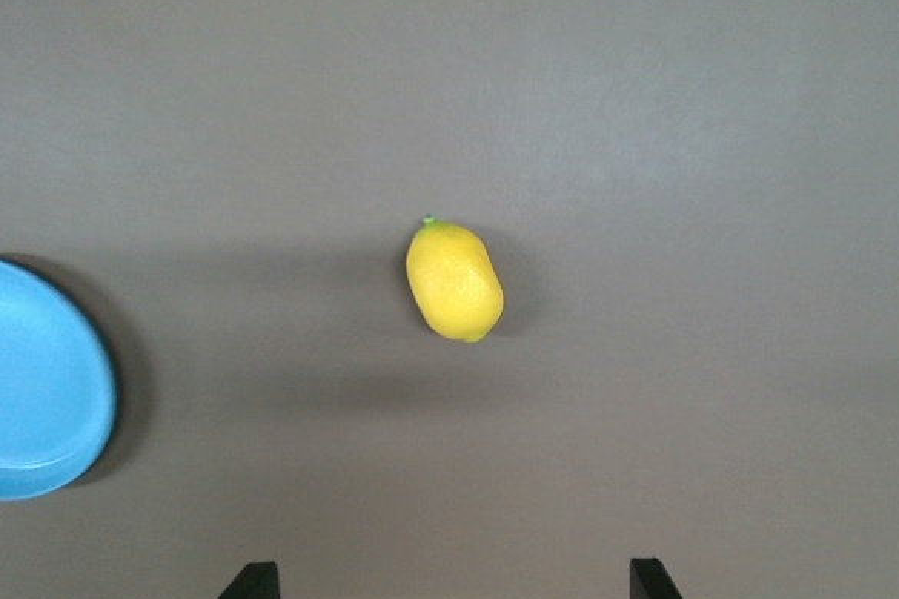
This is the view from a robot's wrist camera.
Up or down from the gripper's aim in the wrist cam: how far to the lemon located at (452, 278), in m?
=> up by 0.080 m
Depth estimate for the lemon located at (452, 278), please. Give it in m.
=> roughly 0.406 m
How far do I need to slide sideways to line up with the lemon located at (452, 278), in m?
=> left by 0.016 m
